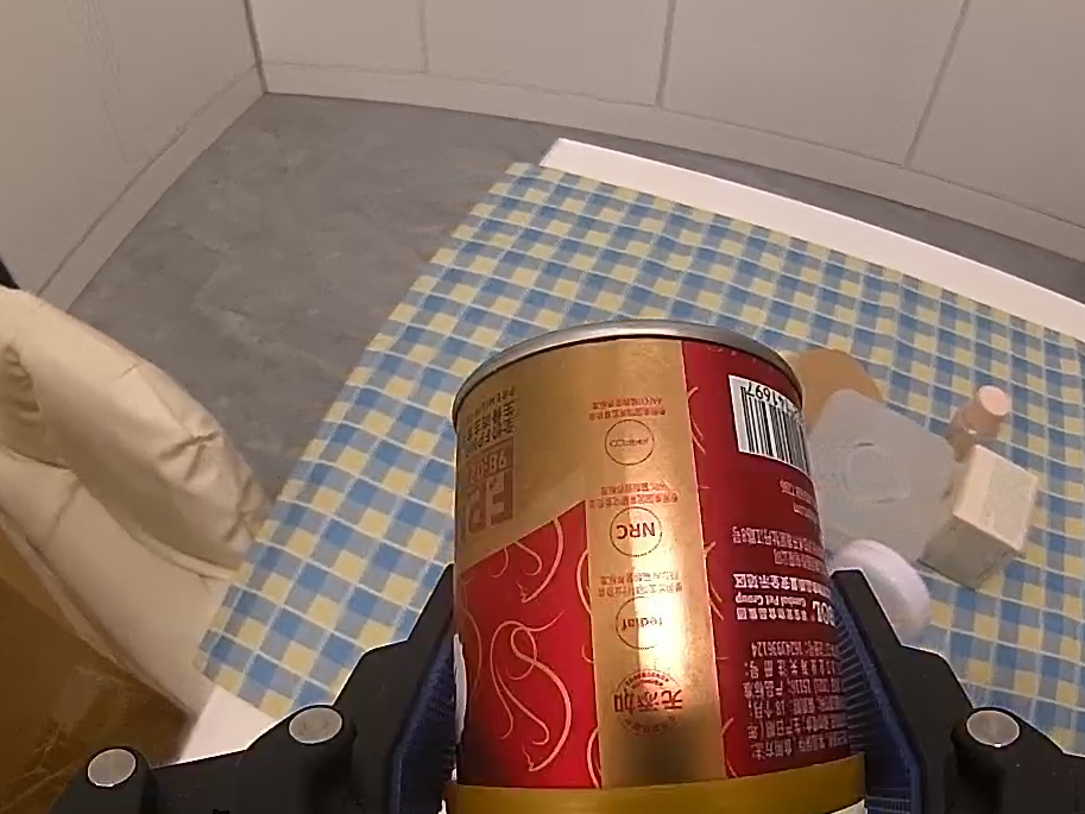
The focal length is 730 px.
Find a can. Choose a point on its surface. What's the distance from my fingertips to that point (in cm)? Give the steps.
Where the fingertips would meet: pixel (645, 591), depth ≈ 13.1 cm
Can: pixel (643, 592), depth ≈ 8.2 cm
Ahead = object depth − fingertip depth = 8.2 − 13.1 = -4.9 cm
Right of the fingertips ≈ 0.0 cm
Down from the fingertips ≈ -1.3 cm
Total distance = √(ahead² + right² + down²) = √((-4.9)² + 0.0² + (-1.3)²) = 5.1 cm
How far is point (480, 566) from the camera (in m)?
0.090
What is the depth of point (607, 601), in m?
0.081
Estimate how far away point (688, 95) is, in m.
1.228
